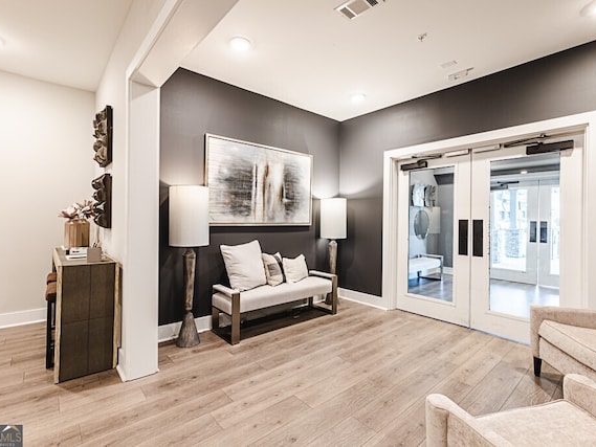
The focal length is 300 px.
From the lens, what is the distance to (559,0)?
2244 millimetres

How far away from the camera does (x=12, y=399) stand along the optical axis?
6.60ft

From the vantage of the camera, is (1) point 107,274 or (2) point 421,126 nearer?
(1) point 107,274

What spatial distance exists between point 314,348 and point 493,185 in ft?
8.84

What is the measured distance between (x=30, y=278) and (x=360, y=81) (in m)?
4.51

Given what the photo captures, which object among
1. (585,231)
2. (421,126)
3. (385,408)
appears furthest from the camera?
(421,126)

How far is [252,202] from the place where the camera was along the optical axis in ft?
12.5

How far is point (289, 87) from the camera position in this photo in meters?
3.72

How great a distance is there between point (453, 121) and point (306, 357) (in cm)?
316

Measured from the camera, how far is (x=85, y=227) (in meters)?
3.11

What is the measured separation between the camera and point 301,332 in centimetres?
340

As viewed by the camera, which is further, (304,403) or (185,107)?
(185,107)

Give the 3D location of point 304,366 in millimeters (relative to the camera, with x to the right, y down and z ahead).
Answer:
(52, 1238, 2609)

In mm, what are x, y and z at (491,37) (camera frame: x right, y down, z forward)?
(1701, -1639, 2696)

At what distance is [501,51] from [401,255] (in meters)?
2.56

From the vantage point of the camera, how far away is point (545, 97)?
3.02m

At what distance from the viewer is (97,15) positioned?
2.44 m

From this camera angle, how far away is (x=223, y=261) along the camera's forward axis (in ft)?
11.6

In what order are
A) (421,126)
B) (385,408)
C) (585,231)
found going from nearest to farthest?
(385,408) < (585,231) < (421,126)

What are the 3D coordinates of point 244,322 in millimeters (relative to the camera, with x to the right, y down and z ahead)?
(-648, 1204, 3642)

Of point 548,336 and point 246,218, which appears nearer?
point 548,336

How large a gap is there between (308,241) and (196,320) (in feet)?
6.34

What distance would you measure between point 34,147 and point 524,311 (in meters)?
5.78
